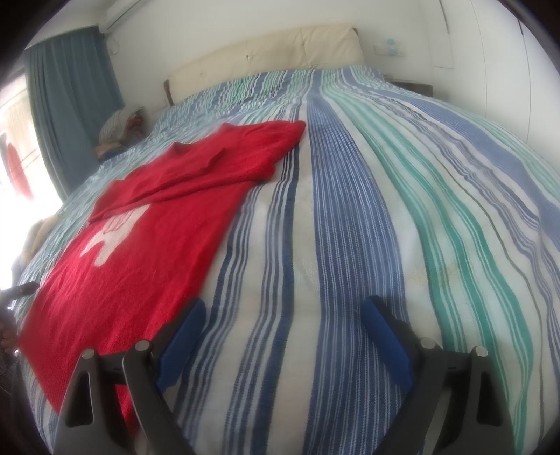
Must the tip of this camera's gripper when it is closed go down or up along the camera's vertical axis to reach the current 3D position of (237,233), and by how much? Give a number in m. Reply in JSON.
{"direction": "up", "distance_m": 0.041}

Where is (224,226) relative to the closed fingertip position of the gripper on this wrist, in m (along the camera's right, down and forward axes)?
(-0.045, -0.047, 0.028)

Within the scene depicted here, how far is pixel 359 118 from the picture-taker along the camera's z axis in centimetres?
27.5

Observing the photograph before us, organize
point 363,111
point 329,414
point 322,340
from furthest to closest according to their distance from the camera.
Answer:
1. point 363,111
2. point 322,340
3. point 329,414

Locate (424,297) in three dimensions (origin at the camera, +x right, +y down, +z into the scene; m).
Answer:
(0.066, 0.026, 0.082)

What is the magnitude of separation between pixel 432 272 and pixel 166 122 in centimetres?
183.7

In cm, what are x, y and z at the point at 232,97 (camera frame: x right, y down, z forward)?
(-32.6, -93.2, 115.4)

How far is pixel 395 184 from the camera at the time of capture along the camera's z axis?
14.8 centimetres

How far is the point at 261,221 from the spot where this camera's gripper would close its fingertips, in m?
0.06

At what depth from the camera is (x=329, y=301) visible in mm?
97

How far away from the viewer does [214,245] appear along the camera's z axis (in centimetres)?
14.5

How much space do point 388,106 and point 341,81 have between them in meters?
0.85

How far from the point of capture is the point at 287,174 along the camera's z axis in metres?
0.20

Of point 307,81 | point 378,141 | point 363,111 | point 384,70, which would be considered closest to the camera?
point 378,141

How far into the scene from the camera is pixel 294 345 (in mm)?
85

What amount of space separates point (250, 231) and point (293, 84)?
4.184 ft

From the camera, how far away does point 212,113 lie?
1015mm

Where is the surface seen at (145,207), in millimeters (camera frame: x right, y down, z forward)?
(-167, -41, 223)

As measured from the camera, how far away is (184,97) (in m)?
1.42

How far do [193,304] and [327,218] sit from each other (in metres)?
0.10

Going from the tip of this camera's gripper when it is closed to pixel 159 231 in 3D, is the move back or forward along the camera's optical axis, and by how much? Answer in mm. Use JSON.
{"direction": "forward", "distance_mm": 42}

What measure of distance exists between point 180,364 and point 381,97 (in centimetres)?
55.6

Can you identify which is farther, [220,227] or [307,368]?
[220,227]

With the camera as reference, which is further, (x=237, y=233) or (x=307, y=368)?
(x=237, y=233)

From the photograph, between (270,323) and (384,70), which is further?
(384,70)

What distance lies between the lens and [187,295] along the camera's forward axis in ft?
0.38

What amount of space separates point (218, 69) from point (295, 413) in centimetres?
187.8
